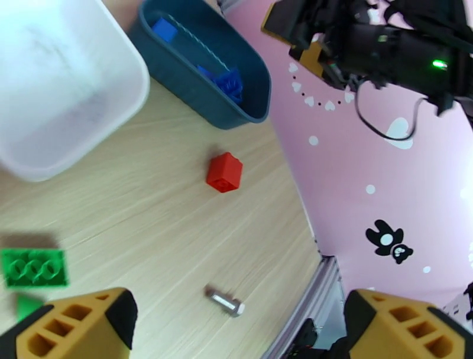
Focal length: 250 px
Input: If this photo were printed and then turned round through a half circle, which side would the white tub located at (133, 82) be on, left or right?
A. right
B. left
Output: A. right
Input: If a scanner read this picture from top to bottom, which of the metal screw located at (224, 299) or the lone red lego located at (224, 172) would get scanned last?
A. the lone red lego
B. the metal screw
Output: B. the metal screw
